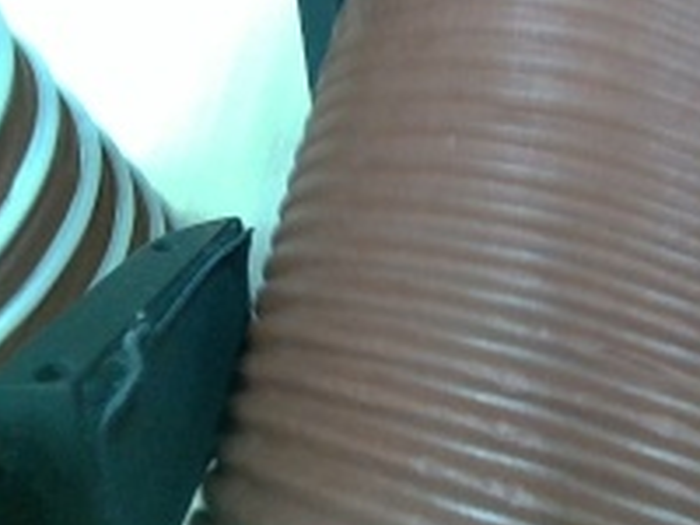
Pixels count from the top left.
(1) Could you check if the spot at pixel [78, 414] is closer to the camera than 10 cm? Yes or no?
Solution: yes
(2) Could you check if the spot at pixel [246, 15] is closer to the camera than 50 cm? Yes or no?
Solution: yes
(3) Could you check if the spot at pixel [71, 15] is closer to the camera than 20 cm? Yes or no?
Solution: no
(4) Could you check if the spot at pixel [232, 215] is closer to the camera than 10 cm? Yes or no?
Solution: no
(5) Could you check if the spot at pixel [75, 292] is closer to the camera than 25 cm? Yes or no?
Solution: yes
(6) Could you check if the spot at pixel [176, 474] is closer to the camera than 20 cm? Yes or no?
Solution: yes
